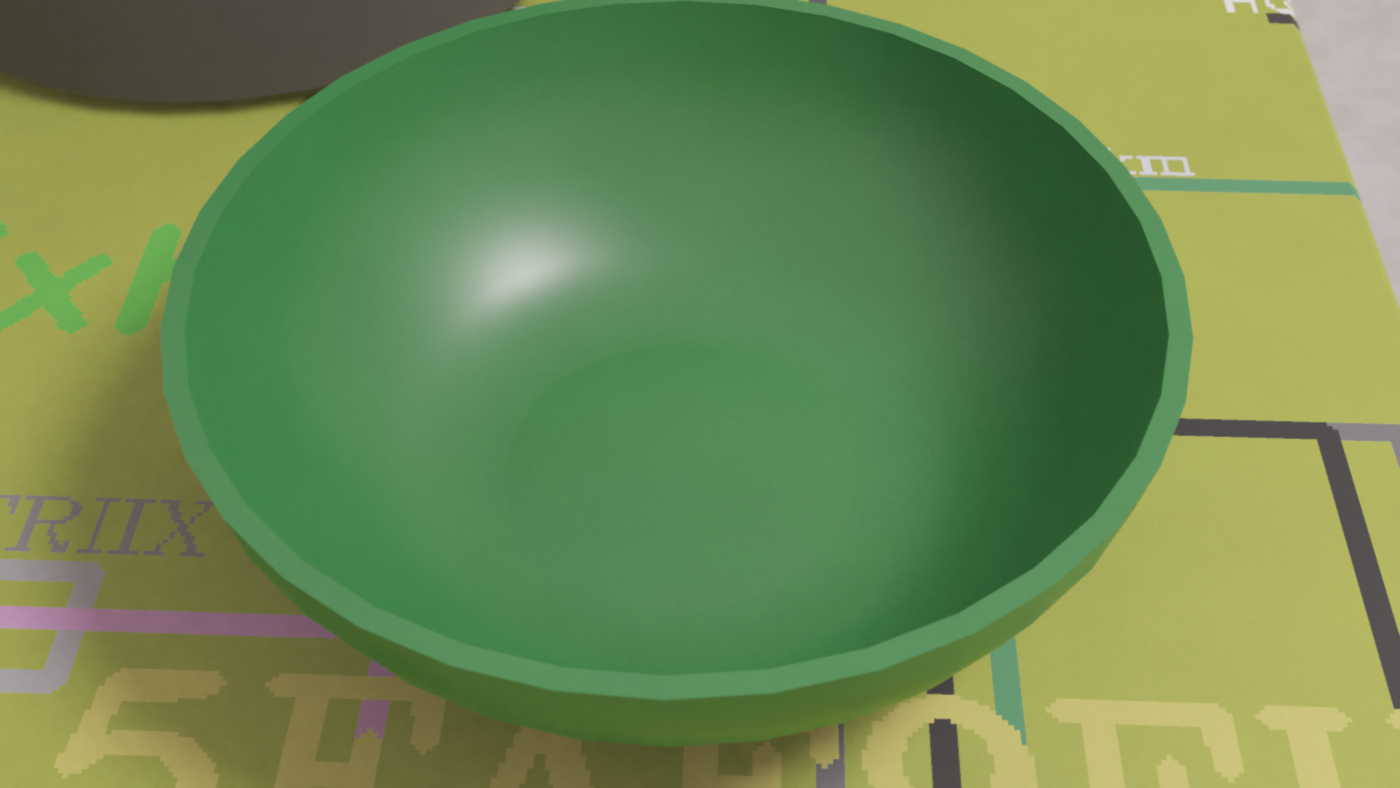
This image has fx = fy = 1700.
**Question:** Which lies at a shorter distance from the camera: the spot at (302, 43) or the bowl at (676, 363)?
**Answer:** bowl at (676, 363)

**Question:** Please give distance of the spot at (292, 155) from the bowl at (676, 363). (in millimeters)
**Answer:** 66

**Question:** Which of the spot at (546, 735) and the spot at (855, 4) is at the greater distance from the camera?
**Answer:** spot at (855, 4)

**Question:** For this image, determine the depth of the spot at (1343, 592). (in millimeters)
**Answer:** 239

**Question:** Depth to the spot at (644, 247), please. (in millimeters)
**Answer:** 275

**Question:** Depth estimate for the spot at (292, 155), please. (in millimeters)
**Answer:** 244

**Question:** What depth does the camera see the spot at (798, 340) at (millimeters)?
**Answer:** 268

